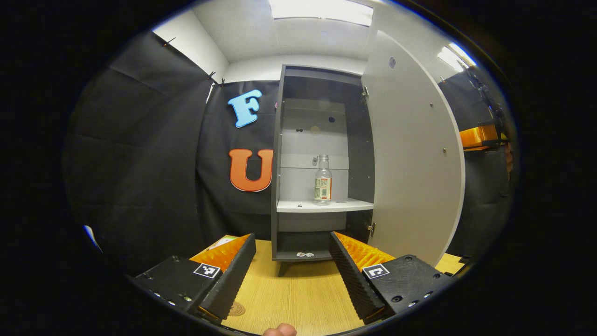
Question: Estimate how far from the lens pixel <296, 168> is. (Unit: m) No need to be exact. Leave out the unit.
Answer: 0.71

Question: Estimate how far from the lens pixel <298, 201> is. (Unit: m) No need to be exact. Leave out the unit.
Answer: 0.62

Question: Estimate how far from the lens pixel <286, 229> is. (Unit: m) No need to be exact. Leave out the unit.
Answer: 0.65

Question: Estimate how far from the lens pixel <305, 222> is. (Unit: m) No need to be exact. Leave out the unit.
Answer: 0.65

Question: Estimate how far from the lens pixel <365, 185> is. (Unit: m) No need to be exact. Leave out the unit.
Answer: 0.54

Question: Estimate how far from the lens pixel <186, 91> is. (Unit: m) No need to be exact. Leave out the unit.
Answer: 0.60

